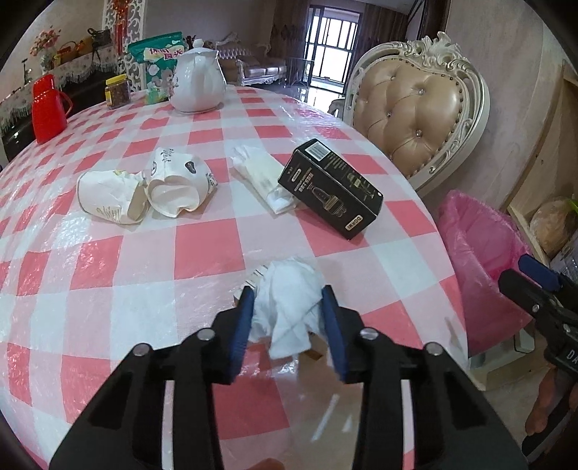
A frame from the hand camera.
depth reading for point (271, 404) (centimetres):
10.4
less depth (the black box @ (332, 188) vs the crumpled white tissue @ (289, 311)):
crumpled white tissue
distance camera to point (353, 381) (centimetres):
6.4
point (332, 413) z distance from camera (centimetres):
10.2
the black box @ (332, 188) / the crumpled white tissue @ (289, 311) distance (centimetres):
10.7
distance from camera to point (344, 417) (centimetres):
10.0
